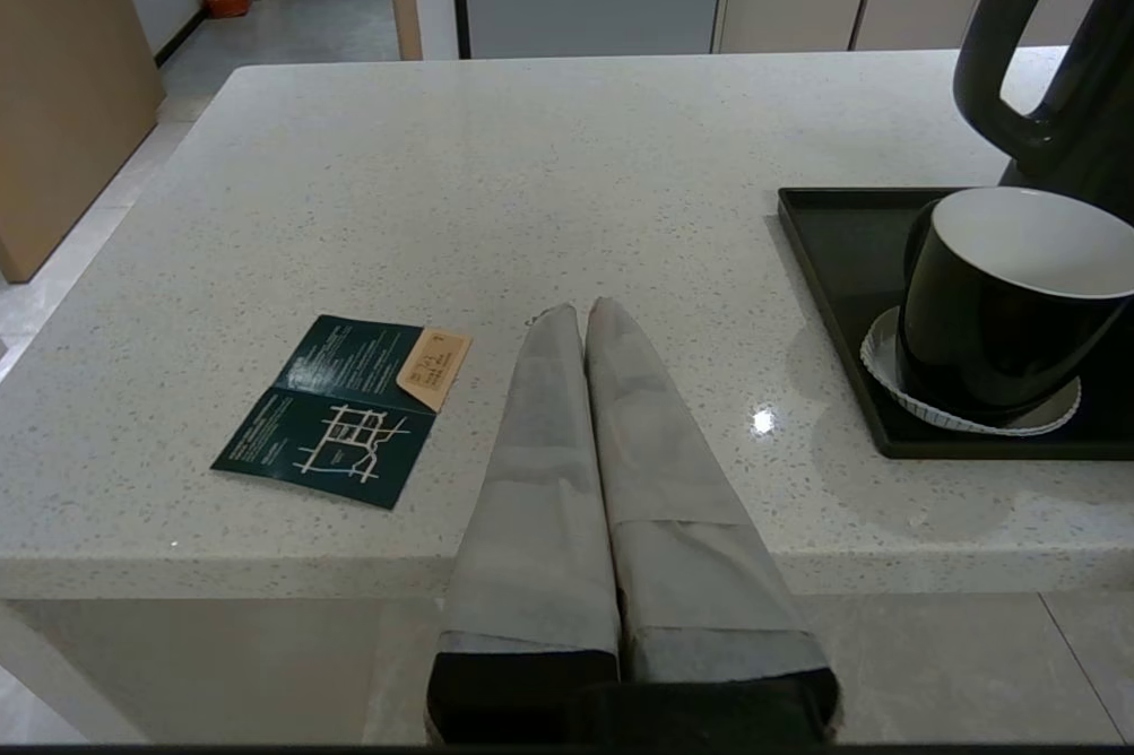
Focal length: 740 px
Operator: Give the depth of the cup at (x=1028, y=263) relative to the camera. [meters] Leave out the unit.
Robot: 0.341
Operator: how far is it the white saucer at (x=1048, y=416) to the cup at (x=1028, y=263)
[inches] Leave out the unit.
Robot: 3.1
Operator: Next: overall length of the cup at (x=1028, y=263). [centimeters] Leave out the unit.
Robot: 11.6
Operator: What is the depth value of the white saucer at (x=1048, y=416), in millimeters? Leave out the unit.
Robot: 358
